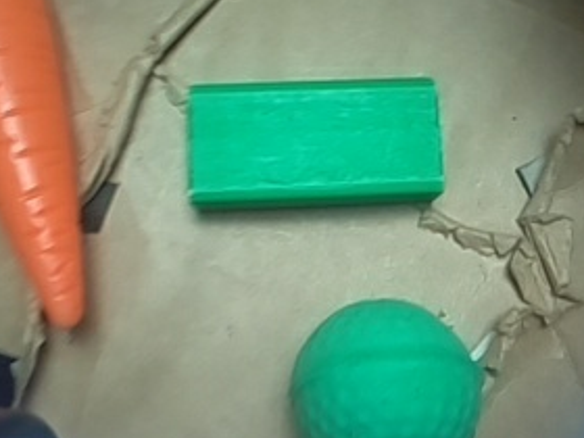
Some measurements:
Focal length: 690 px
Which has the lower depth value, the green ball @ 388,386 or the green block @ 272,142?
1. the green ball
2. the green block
1. the green ball
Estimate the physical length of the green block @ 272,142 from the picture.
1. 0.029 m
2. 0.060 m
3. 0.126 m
2. 0.060 m
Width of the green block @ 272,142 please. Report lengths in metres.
0.030 m.
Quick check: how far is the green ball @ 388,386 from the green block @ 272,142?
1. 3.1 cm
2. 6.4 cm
2. 6.4 cm
